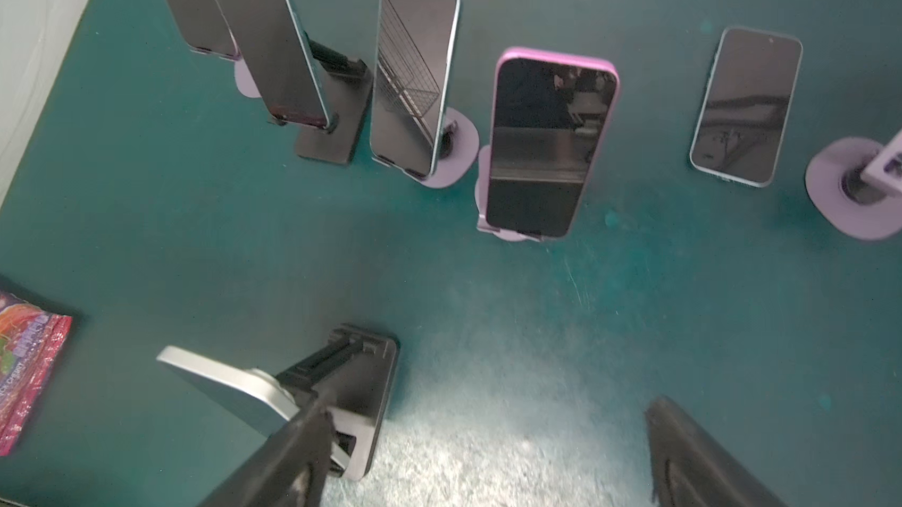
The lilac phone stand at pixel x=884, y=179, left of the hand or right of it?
Right
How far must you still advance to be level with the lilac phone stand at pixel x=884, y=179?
0.178 m
